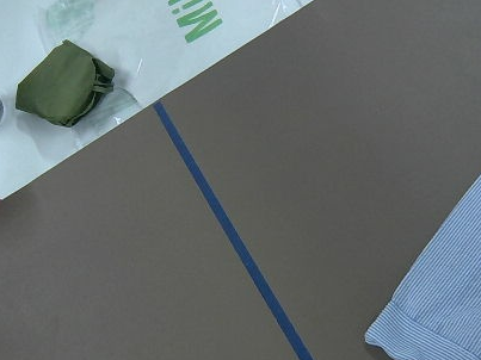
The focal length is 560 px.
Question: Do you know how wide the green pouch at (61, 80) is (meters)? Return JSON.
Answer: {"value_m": 0.111}

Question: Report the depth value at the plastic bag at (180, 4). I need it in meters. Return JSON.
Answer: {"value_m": 0.820}

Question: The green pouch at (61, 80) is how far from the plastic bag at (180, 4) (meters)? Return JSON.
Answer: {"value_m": 0.208}

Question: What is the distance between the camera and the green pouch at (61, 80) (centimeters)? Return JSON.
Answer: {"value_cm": 75.5}

